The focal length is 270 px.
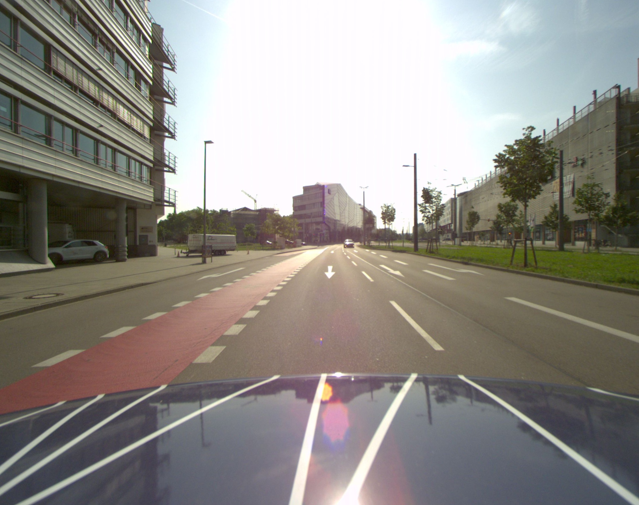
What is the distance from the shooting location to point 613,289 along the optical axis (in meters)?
7.02

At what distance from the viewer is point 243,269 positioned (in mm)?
16133

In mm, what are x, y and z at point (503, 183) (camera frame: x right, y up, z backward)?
(8665, 3233, -12237)

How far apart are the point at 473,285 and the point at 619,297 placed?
3265 millimetres

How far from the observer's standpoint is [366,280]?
10590 mm

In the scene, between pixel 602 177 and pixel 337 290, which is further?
pixel 602 177

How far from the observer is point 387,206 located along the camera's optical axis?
3454 centimetres

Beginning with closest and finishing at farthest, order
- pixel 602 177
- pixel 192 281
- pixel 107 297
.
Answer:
1. pixel 107 297
2. pixel 192 281
3. pixel 602 177

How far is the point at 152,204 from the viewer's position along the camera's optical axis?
24406mm

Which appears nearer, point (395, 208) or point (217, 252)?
point (217, 252)

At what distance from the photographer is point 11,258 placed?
1169 centimetres

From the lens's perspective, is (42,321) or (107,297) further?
(107,297)

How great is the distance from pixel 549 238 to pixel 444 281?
65.0 m

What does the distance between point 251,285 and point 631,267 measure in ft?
61.6

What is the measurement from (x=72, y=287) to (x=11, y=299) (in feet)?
6.30

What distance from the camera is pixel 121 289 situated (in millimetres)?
9345

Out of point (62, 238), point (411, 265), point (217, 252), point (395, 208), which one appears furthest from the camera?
point (395, 208)

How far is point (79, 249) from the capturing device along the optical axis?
1693 cm

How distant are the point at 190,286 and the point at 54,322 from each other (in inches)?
178

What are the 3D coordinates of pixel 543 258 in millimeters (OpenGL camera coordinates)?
(16556, -420, -19352)

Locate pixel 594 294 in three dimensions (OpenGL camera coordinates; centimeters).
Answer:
(735, -112, -703)

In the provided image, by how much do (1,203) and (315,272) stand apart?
45.3ft

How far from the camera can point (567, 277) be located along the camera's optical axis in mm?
9328
